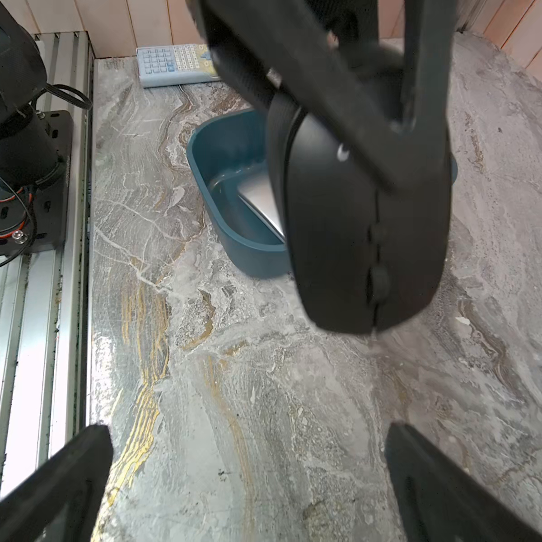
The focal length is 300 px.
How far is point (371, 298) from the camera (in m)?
0.11
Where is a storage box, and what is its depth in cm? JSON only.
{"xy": [224, 155], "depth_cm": 33.4}
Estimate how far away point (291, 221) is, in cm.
10.5
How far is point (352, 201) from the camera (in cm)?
9.9
